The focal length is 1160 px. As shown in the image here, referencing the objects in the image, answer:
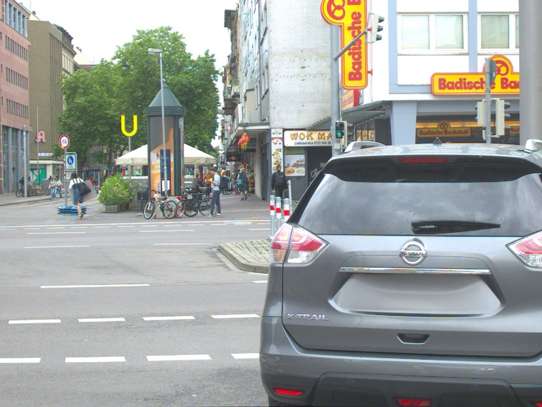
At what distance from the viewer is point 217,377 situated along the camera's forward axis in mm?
8914

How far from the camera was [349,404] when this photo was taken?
5541mm

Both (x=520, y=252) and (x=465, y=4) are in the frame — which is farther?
(x=465, y=4)

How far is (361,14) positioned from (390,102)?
3.72 metres

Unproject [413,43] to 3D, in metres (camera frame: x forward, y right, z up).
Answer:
(38.69, 4.76, 5.30)

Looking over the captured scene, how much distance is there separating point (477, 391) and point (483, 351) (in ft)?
0.60

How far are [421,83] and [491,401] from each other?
3392 cm

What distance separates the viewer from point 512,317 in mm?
5265

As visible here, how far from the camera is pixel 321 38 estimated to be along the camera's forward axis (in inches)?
2076

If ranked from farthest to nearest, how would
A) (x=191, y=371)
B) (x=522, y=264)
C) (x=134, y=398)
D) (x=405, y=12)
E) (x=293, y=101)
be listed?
(x=293, y=101) > (x=405, y=12) > (x=191, y=371) > (x=134, y=398) > (x=522, y=264)

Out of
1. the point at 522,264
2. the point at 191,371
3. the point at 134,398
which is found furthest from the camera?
the point at 191,371

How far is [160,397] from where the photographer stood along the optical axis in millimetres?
8058

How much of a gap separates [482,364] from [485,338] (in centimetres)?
11

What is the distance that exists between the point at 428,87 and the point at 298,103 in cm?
1482

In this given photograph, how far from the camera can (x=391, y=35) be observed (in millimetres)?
38502

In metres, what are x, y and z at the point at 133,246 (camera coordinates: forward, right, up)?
(26.26, -3.10, -0.95)

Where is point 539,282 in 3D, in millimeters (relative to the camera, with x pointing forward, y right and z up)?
(5255, 1218, -352)

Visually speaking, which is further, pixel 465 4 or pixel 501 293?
pixel 465 4

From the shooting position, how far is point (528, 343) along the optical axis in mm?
5239

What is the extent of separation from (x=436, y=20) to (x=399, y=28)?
1.34 metres

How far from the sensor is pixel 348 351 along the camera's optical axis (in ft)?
18.0

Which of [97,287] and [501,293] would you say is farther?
[97,287]

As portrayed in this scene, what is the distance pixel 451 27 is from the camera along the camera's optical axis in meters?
38.7
